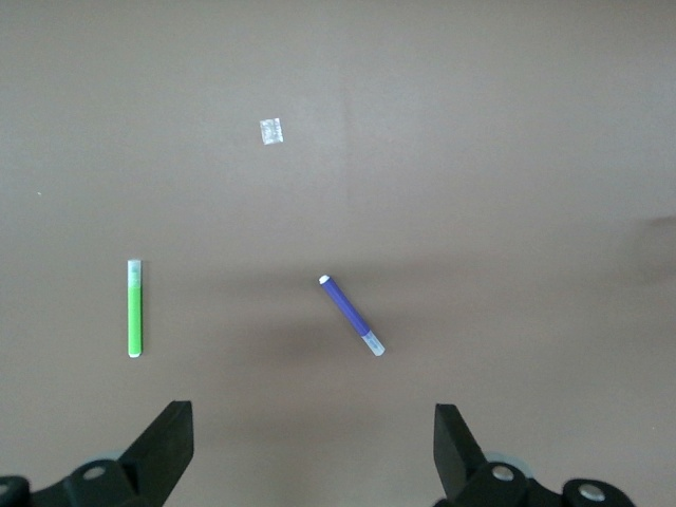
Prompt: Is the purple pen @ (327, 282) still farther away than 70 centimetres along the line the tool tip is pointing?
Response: Nope

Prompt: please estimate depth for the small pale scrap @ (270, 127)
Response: 51.5 centimetres

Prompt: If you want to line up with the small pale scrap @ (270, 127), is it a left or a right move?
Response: Left

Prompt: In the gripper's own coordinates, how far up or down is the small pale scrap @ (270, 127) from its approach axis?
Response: Up by 19.6 centimetres

